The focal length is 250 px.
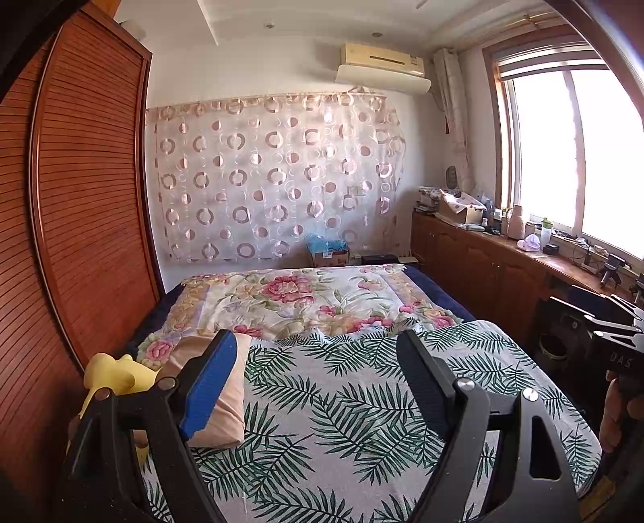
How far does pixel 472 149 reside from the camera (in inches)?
66.12

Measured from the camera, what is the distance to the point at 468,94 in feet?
4.912

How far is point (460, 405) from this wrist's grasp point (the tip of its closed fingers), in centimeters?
8.3

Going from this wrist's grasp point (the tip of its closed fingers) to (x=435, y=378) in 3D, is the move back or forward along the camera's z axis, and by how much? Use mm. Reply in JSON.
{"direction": "back", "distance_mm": 54}

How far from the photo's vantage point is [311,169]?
193.6cm

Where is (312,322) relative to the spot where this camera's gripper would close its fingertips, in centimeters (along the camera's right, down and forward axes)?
(-1.4, 17.1, 84.4)

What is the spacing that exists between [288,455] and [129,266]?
1.062 m

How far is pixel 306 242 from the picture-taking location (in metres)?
2.136

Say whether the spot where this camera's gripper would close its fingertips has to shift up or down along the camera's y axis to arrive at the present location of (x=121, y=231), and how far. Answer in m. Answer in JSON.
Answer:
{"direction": "up", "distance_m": 0.206}

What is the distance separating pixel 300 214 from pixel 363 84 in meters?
1.328

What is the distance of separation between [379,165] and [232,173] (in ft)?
4.081

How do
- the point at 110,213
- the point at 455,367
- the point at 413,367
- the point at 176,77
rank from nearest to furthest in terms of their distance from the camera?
the point at 413,367 < the point at 455,367 < the point at 110,213 < the point at 176,77

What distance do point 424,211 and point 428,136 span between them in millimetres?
770

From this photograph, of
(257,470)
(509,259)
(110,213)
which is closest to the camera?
(257,470)

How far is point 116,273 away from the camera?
78.7 centimetres

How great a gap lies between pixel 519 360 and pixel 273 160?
2.001 m

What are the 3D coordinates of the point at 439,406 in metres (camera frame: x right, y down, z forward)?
(0.042, 0.047, 0.068)

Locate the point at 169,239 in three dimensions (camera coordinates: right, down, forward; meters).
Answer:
(-1.290, -0.278, 1.918)

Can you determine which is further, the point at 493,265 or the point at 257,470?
the point at 493,265

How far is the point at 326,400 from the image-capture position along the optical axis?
33.4cm

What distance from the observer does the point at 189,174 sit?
1.768 metres

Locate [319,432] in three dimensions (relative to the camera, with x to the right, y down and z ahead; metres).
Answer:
(0.005, 0.217, 0.282)

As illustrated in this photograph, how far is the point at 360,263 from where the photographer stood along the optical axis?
210.1 cm

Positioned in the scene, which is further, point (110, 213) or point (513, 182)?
point (513, 182)

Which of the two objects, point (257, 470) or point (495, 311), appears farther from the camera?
point (495, 311)

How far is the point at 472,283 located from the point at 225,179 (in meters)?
2.041

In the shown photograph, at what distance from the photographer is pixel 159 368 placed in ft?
2.008
